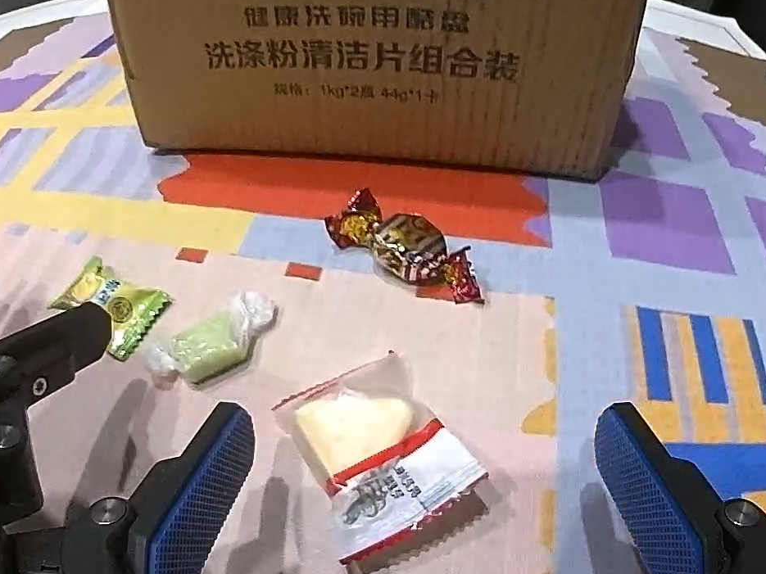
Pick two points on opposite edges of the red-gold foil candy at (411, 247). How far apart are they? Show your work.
Real size ≈ 5.7 cm
Endpoints: (341, 211), (476, 281)
Size in pixels = sqrt((476 - 341)^2 + (281 - 211)^2) = 152 px
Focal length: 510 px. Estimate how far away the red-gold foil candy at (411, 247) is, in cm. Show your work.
Depth = focal length * real size / size in pixels = 510 * 5.7 / 152 = 19.1 cm
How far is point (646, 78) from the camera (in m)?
0.33
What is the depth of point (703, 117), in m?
0.29
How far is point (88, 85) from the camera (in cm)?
30.8
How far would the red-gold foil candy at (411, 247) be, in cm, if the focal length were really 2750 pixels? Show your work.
Depth = focal length * real size / size in pixels = 2750 * 5.7 / 152 = 103.1 cm
